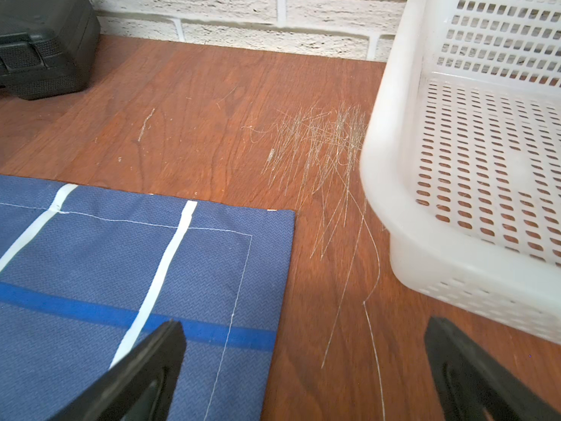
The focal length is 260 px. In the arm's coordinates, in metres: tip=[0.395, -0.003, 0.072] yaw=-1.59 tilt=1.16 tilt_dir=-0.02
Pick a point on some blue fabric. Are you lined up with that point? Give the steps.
Blue fabric: at (39, 333)
Going straight down, the gripper lands at: (310, 364)
Error right in the picture ≈ -0.159 m
Error up in the picture ≈ 0.013 m
Picture right, in the arm's axes = (cos(yaw), sin(yaw)) = (cos(-1.59), sin(-1.59)) = (-0.019, -1.000)
Picture up, in the arm's axes = (-sin(yaw), cos(yaw)) = (1.000, -0.019)
Move = error right · picture right + error up · picture up = -0.159 · (-0.019, -1.000) + 0.013 · (1.000, -0.019) = (0.016, 0.159) m
Goal = tip + move = (0.395, -0.003) + (0.016, 0.159) = (0.411, 0.156) m
Distance to move = √(0.016² + 0.159²) = 0.160 m
Lined up (within 0.02 m)? 0.160 ≥ 0.02, so no
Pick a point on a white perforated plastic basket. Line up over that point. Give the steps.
White perforated plastic basket: at (522, 166)
Going straight down, the gripper lands at: (310, 364)
Error right in the picture ≈ 0.193 m
Error up in the picture ≈ 0.147 m
Picture right, in the arm's axes = (cos(yaw), sin(yaw)) = (cos(-1.59), sin(-1.59)) = (-0.019, -1.000)
Picture up, in the arm's axes = (-sin(yaw), cos(yaw)) = (1.000, -0.019)
Move = error right · picture right + error up · picture up = 0.193 · (-0.019, -1.000) + 0.147 · (1.000, -0.019) = (0.143, -0.196) m
Goal = tip + move = (0.395, -0.003) + (0.143, -0.196) = (0.538, -0.199) m
Distance to move = √(0.143² + (-0.196)²) = 0.243 m
Lined up before the move (within 0.02 m)? 0.243 ≥ 0.02, so no
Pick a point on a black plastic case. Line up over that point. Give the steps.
Black plastic case: at (27, 28)
Going straight down, the gripper lands at: (310, 364)
Error right in the picture ≈ -0.286 m
Error up in the picture ≈ 0.256 m
Picture right, in the arm's axes = (cos(yaw), sin(yaw)) = (cos(-1.59), sin(-1.59)) = (-0.019, -1.000)
Picture up, in the arm's axes = (-sin(yaw), cos(yaw)) = (1.000, -0.019)
Move = error right · picture right + error up · picture up = -0.286 · (-0.019, -1.000) + 0.256 · (1.000, -0.019) = (0.261, 0.281) m
Goal = tip + move = (0.395, -0.003) + (0.261, 0.281) = (0.656, 0.278) m
Distance to move = √(0.261² + 0.281²) = 0.384 m
Lined up before the move (within 0.02 m)? 0.384 ≥ 0.02, so no
